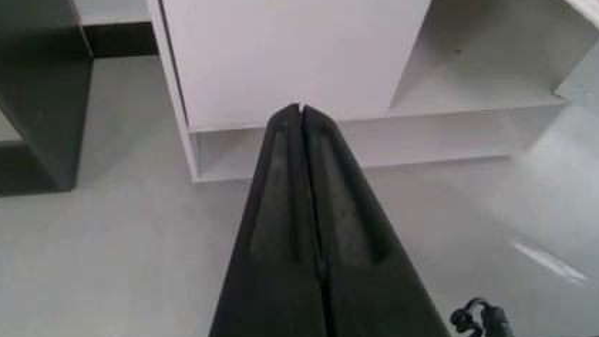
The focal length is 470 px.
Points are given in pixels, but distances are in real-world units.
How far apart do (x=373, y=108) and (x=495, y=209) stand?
0.254 m

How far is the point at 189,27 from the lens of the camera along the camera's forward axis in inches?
15.92

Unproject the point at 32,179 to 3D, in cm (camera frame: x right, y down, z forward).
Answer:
(-35.0, 1.5, 58.2)

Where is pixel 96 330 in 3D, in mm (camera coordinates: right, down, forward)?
(-242, 192, 545)

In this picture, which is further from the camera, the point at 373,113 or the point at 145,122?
the point at 145,122

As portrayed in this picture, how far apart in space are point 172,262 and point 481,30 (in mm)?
512

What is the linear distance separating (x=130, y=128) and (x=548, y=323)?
619 mm

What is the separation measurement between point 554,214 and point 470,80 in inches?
9.25

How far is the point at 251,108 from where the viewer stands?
0.517m

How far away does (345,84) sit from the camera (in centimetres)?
50.7

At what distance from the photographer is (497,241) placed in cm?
65.2

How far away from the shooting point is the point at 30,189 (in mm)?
600

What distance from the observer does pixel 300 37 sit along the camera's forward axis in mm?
435

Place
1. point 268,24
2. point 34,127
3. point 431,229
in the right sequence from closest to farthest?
1. point 268,24
2. point 34,127
3. point 431,229

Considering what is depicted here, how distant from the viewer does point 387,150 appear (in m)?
0.671

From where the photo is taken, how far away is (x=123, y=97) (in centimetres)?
70.9

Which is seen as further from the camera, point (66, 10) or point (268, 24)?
point (66, 10)

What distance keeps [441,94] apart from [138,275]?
0.442m

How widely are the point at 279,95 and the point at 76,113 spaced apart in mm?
337

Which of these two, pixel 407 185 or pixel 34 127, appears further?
pixel 407 185

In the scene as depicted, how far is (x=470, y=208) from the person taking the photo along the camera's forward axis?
0.670 metres

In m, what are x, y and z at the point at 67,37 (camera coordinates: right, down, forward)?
(-0.332, -0.187, 0.632)

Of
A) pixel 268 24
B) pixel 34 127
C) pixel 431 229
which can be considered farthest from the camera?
pixel 431 229
